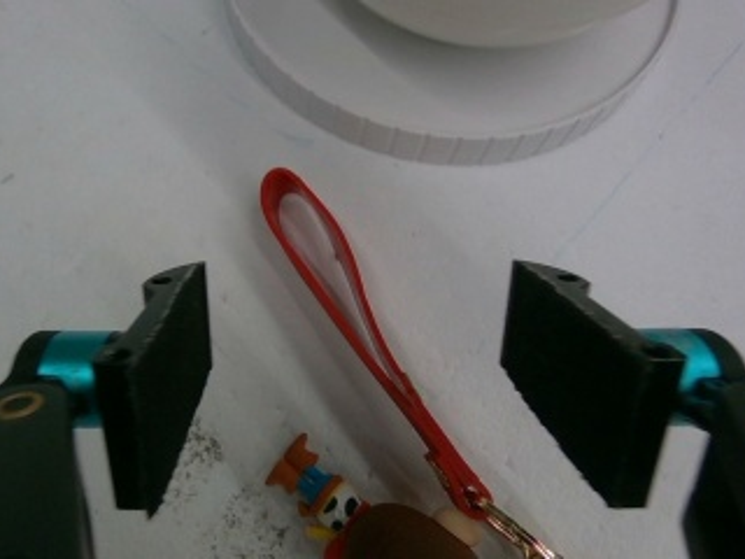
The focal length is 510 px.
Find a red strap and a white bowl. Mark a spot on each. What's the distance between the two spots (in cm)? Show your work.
Red strap: at (466, 492), depth ~ 12.4 cm
White bowl: at (515, 29), depth ~ 13.6 cm
Offset in the image plane ~ 12.1 cm
Depth offset = 13.6 - 12.4 = 1.2 cm
Distance = sqrt(offset in the image plane**2 + depth offset**2) = sqrt(12.1**2 + 1.2**2) = 12.2 cm
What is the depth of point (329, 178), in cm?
16.7
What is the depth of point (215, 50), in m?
0.183
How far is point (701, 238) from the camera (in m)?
0.164
